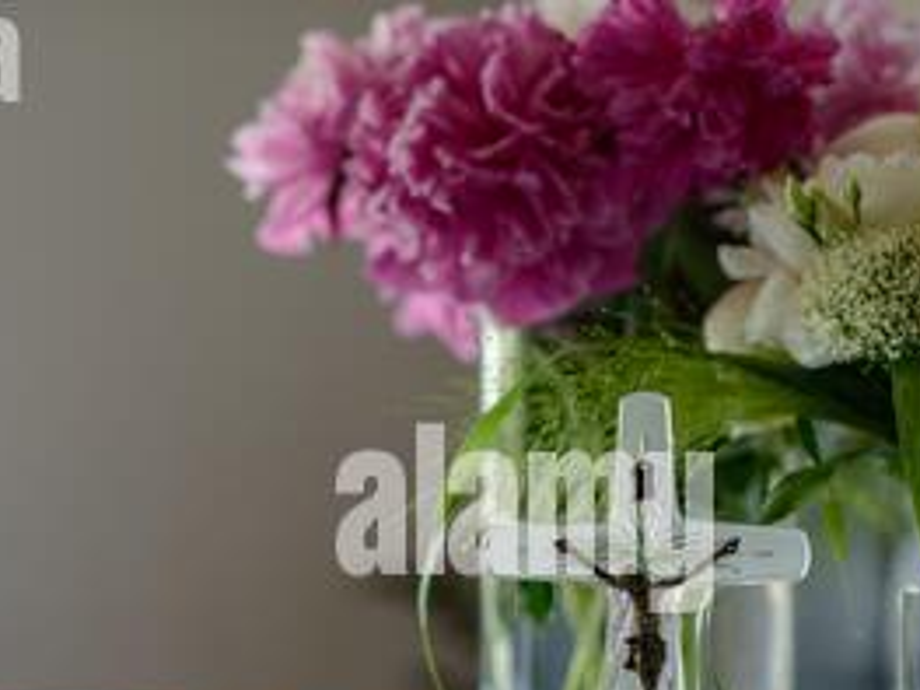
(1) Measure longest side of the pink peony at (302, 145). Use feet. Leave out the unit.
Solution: 0.4
